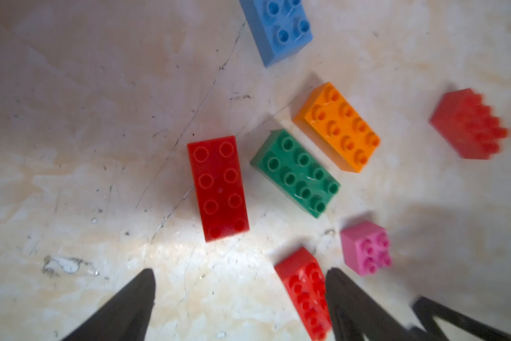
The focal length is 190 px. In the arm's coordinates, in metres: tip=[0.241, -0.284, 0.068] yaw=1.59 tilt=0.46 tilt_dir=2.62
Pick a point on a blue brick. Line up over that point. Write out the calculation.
Blue brick: pixel (277, 29)
Where the gripper would land: (221, 233)
Error right in the image ≈ 0.034 m
Error up in the image ≈ 0.131 m
Image right, in the arm's axes = (cos(yaw), sin(yaw)) = (cos(1.59), sin(1.59)) = (-0.019, 1.000)
Image up, in the arm's axes = (-sin(yaw), cos(yaw)) = (-1.000, -0.019)
Move = error right * image right + error up * image up = 0.034 * (-0.019, 1.000) + 0.131 * (-1.000, -0.019) = (-0.132, 0.032) m
Goal = tip + move = (0.241, -0.284) + (-0.132, 0.032) = (0.109, -0.252) m
Length of the move = sqrt((-0.132)^2 + 0.032^2) = 0.136 m
Lined up to begin with (within 0.02 m)? 0.136 >= 0.02, so no
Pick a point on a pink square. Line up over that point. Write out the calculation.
Pink square: pixel (366, 247)
Where the gripper would land: (221, 233)
Error right in the image ≈ 0.114 m
Error up in the image ≈ -0.013 m
Image right, in the arm's axes = (cos(yaw), sin(yaw)) = (cos(1.59), sin(1.59)) = (-0.019, 1.000)
Image up, in the arm's axes = (-sin(yaw), cos(yaw)) = (-1.000, -0.019)
Move = error right * image right + error up * image up = 0.114 * (-0.019, 1.000) + (-0.013) * (-1.000, -0.019) = (0.011, 0.114) m
Goal = tip + move = (0.241, -0.284) + (0.011, 0.114) = (0.252, -0.170) m
Length of the move = sqrt(0.011^2 + 0.114^2) = 0.115 m
Lined up to begin with (within 0.02 m)? 0.115 >= 0.02, so no
